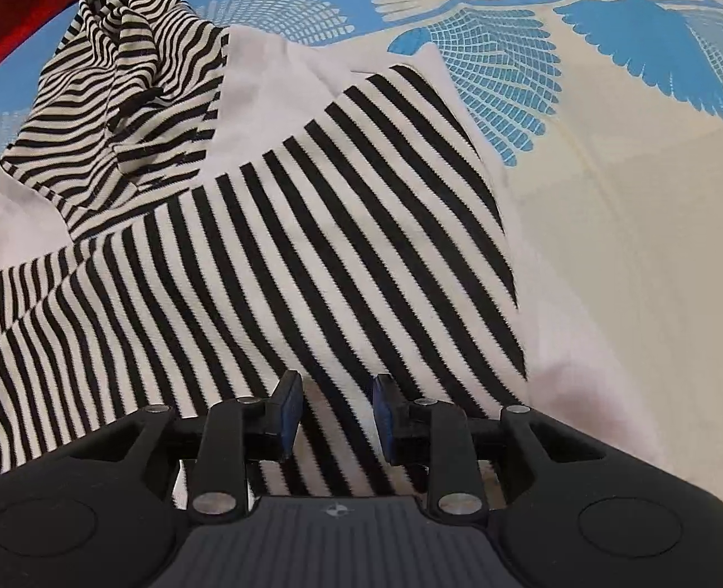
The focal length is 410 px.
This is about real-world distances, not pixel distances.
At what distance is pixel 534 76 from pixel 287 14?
0.215m

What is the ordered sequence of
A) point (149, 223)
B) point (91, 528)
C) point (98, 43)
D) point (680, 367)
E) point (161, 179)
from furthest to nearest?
point (98, 43)
point (161, 179)
point (149, 223)
point (680, 367)
point (91, 528)

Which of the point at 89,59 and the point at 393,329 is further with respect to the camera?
the point at 89,59

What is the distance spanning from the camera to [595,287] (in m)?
0.191

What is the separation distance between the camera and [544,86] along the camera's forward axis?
23.6 centimetres

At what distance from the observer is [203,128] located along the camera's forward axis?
0.254m

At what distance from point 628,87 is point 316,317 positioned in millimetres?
269

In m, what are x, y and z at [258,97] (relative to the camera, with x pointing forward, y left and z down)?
(0.254, 0.068, -0.132)

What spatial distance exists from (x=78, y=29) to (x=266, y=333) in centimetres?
45.5

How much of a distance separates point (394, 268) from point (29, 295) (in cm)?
25.1

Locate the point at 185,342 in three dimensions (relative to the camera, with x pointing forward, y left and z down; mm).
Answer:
(196, 88, 25)

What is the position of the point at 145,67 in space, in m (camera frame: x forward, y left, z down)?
(0.280, 0.180, -0.191)

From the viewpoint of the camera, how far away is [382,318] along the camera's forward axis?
0.185 metres

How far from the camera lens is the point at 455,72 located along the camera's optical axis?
0.253 meters

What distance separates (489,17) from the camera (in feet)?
0.875

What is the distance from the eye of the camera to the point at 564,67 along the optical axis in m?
0.241

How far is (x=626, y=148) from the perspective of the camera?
21.4 centimetres

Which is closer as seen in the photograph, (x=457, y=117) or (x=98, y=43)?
(x=457, y=117)

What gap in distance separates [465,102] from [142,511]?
10.57 inches

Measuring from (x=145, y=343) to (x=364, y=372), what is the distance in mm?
117

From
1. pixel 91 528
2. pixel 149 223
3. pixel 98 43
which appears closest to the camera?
pixel 91 528

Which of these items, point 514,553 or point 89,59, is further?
point 89,59

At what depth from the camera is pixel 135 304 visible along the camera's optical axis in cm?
20.4
